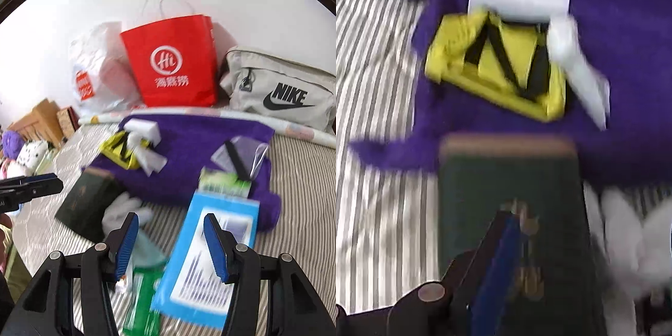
Order the dark green book at (512,190) and the spot at (341,243) by distance to the camera: which is closest? dark green book at (512,190)
In this picture, how far from the camera is the spot at (616,53)? Answer in inches. Just the number. 12.7
Looking at this photo, would you say the purple towel at (651,45) is nearer to the camera than the spot at (414,322)? no
What distance is the spot at (489,49) from the camera at? Answer in inches. Just the number. 10.4
Identify the one closer to the camera: the spot at (411,67) or the spot at (424,248). spot at (424,248)
Looking at this photo, what's the depth of the spot at (617,247)? Answer in inches. Just the number. 8.1
